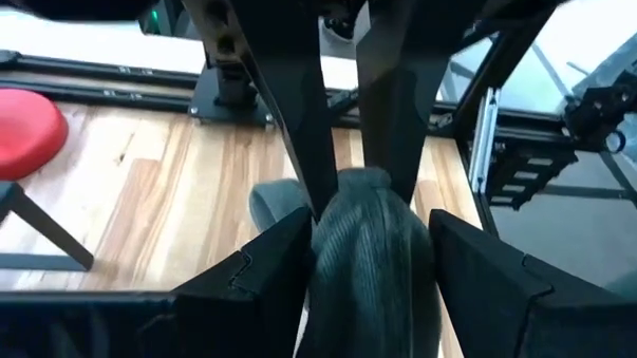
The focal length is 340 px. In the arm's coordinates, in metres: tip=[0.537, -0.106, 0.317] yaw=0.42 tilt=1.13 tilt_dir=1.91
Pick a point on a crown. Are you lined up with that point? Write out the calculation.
Crown: at (363, 268)
Where the gripper would land if it went straight down: (371, 230)
Gap right in the image ≈ -0.006 m
Gap up in the image ≈ -0.021 m
Image right, in the arm's axes = (cos(yaw), sin(yaw)) = (cos(0.42), sin(0.42)) = (0.913, 0.408)
Image up, in the arm's axes = (-sin(yaw), cos(yaw)) = (-0.408, 0.913)
Move = gap right * image right + gap up * image up = -0.006 * (0.913, 0.408) + (-0.021) * (-0.408, 0.913) = (0.003, -0.022) m
Goal = tip + move = (0.537, -0.106) + (0.003, -0.022) = (0.540, -0.128) m
Distance to move = sqrt(0.003^2 + (-0.022)^2) = 0.022 m
Lined up (within 0.02 m)? 0.022 >= 0.02, so no
